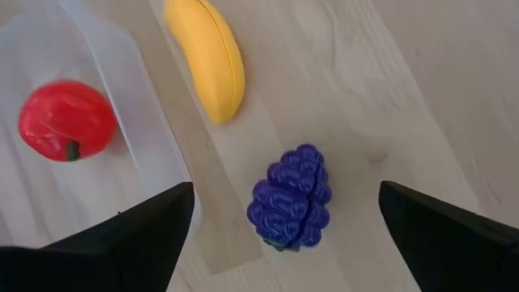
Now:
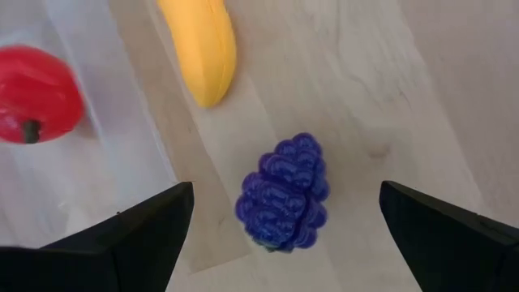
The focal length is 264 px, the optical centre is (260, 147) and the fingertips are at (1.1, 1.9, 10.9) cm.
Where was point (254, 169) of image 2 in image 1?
[263, 177]
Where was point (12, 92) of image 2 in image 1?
[57, 119]
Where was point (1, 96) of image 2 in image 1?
[48, 123]
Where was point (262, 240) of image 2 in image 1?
[271, 239]
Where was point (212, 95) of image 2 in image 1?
[225, 113]
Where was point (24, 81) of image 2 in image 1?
[67, 109]
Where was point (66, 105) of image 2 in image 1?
[99, 127]
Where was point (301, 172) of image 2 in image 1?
[304, 178]
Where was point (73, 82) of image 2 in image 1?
[107, 108]
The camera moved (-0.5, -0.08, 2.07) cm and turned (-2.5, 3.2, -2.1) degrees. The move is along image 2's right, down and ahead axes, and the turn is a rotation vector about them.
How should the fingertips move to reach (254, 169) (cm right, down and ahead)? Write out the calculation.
Match in image 1: (263, 177)
Lens distortion: small
Corrected for the turn = (263, 177) rotated by (2.5, -3.2, 2.1) degrees = (247, 165)
Disparity in x = 247 - 254 = -7 px, too small to triangulate
Depth by eye: about 18.4 cm
Right of the camera = (x - centre x) * depth / focal length = (254 - 260) * 18.4 / 264 = -0.4 cm
Down from the camera = (y - centre y) * depth / focal length = (169 - 147) * 18.4 / 264 = 1.5 cm
From the fingertips = (right, down, depth) - fingertips = (-0.4, 1.5, 18.4) - (1.1, 1.9, 10.9) = (-1.5, -0.4, 7.5) cm
Between the fingers? no
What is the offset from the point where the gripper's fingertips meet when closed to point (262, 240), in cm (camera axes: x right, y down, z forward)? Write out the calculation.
Match in image 1: (271, 239)
Lens distortion: small
Corrected for the turn = (271, 239) rotated by (2.5, -3.2, 2.1) degrees = (253, 226)
Disparity in y = 226 - 240 = -14 px
Pixels from centre = 226 - 147 = 79 px
Depth = (focal length * move down - pixels from centre * move ahead) / disparity = (264 * (-0.08) - 79 * 2.07) / (-14) = (-21.12 - 163.53) / (-14) = -184.65 / (-14) = 13.2 cm
Right of the camera = (x - centre x) * depth / focal length = (262 - 260) * 13.2 / 264 = 0.1 cm
Down from the camera = (y - centre y) * depth / focal length = (240 - 147) * 13.2 / 264 = 4.6 cm
From the fingertips = (right, down, depth) - fingertips = (0.1, 4.6, 13.2) - (1.1, 1.9, 10.9) = (-1.0, 2.7, 2.3) cm
Between the fingers? no
